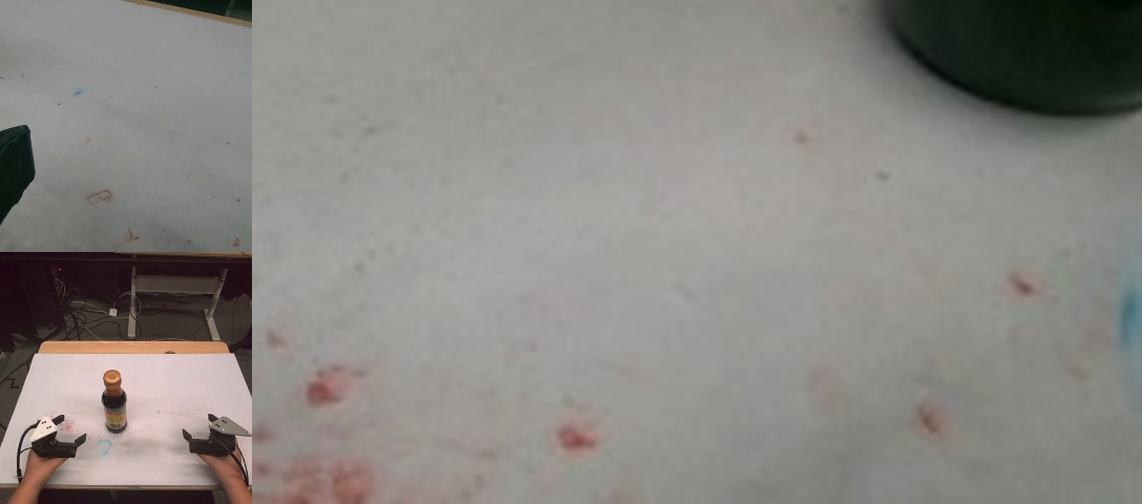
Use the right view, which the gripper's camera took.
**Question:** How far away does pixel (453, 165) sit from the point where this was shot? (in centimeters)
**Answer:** 16.8 centimeters

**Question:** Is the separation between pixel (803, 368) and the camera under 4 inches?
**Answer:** No

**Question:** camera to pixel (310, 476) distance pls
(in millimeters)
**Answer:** 134 millimeters

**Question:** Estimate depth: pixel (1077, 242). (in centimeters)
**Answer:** 16.9 centimeters

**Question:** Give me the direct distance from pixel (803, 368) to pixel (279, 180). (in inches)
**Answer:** 3.2 inches

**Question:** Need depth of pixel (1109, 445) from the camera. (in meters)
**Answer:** 0.147 meters

